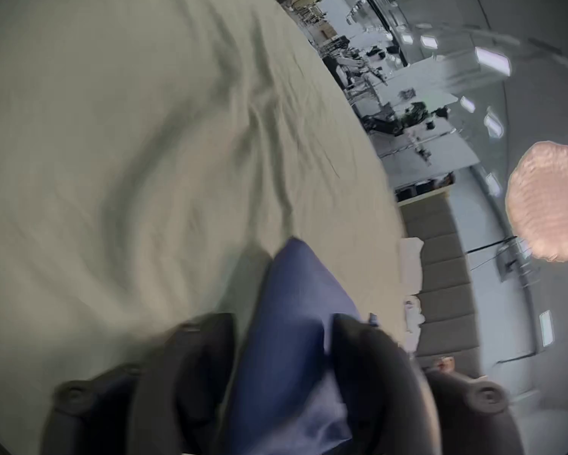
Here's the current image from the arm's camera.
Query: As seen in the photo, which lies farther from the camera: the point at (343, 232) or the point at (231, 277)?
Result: The point at (343, 232)
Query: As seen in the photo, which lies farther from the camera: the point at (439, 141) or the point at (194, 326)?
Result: The point at (439, 141)
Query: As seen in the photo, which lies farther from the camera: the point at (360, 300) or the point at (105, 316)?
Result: The point at (360, 300)
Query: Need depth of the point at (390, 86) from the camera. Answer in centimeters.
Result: Approximately 450.8 centimetres
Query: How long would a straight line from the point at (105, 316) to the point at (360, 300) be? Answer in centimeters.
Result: Approximately 29.6 centimetres
